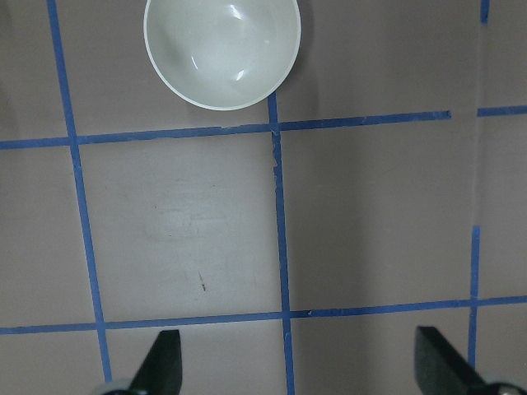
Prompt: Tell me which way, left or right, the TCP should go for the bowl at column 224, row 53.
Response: left

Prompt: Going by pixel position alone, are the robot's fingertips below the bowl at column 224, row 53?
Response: yes

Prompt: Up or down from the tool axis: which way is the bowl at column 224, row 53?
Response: up

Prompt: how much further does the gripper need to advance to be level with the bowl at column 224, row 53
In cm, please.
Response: 29.5

